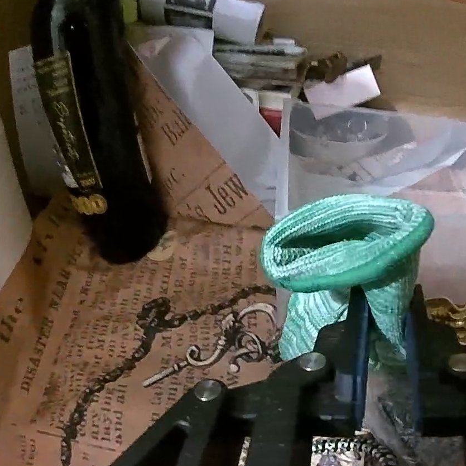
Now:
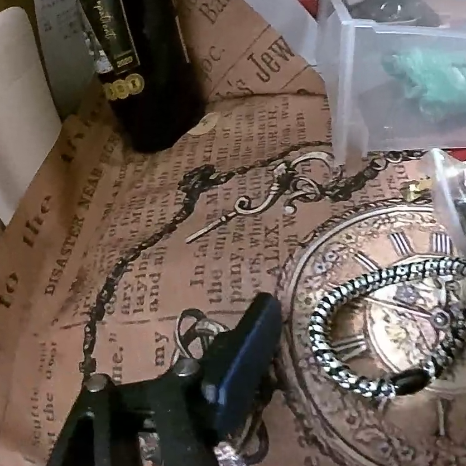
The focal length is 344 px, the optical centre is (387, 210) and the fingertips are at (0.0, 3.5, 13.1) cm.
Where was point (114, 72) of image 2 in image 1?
[78, 189]
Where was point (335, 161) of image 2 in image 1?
[278, 315]
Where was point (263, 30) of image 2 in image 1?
[219, 165]
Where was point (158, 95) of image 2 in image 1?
[121, 212]
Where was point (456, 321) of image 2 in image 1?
out of view
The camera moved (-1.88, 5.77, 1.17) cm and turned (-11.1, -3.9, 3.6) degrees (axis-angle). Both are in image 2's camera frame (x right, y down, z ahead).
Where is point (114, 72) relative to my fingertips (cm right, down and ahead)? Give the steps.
In image 1: (78, 189)
Lens distortion: too large to triangulate
Depth ≈ 16.0 cm
Right of the camera ≈ -18.2 cm
Down from the camera ≈ -9.2 cm
From the fingertips = (right, down, depth) - fingertips = (-18.2, -9.2, 16.0) - (0.0, 3.5, 13.1) = (-18.2, -12.7, 2.9) cm
Between the fingers? no
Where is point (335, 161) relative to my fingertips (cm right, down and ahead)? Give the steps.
In image 1: (278, 315)
Lens distortion: too large to triangulate
Depth ≈ 18.8 cm
Right of the camera = (x - centre x) × depth / focal length = (335 - 387) × 18.8 / 344 = -2.8 cm
Down from the camera = (y - centre y) × depth / focal length = (161 - 210) × 18.8 / 344 = -2.7 cm
From the fingertips = (right, down, depth) - fingertips = (-2.8, -2.7, 18.8) - (0.0, 3.5, 13.1) = (-2.8, -6.2, 5.7) cm
Between the fingers? no
